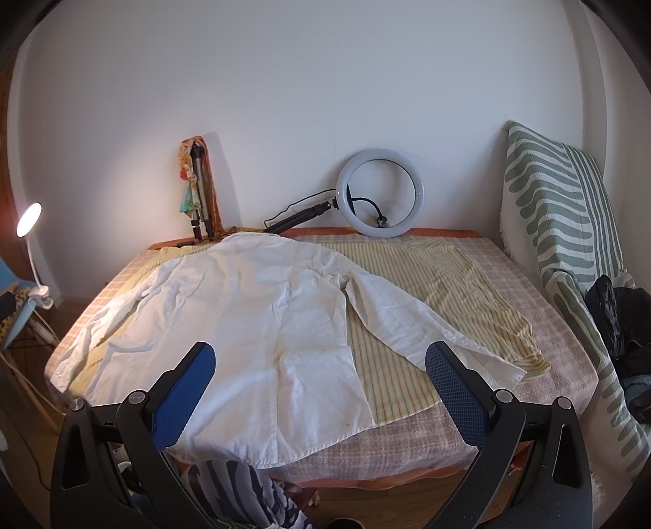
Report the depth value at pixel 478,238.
0.648m
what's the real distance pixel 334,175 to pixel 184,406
0.683m
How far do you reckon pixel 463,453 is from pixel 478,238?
0.625m
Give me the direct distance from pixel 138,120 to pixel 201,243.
0.501m
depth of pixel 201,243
0.723m
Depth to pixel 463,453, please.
0.207m
